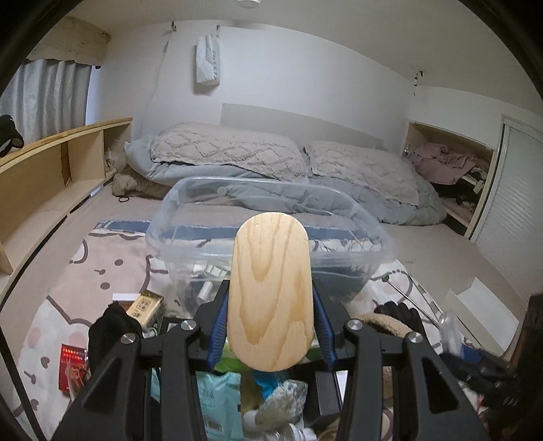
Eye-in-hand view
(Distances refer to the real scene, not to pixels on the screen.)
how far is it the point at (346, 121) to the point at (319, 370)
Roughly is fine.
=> 55 inches
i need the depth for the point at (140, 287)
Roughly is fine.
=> 15 inches
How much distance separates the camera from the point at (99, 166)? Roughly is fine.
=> 28 inches
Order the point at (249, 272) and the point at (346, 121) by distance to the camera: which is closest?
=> the point at (249, 272)
